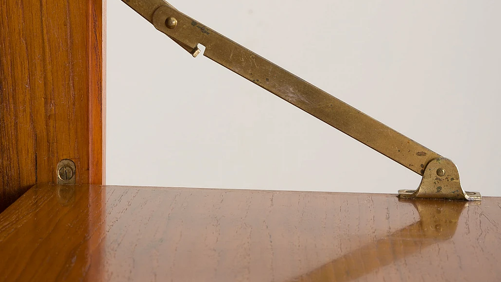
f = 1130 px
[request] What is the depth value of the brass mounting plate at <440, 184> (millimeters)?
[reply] 475 millimetres.
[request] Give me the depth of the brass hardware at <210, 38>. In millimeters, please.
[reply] I'd estimate 466 millimetres.
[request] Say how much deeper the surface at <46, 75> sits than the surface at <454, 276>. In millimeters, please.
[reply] About 92 millimetres further away.
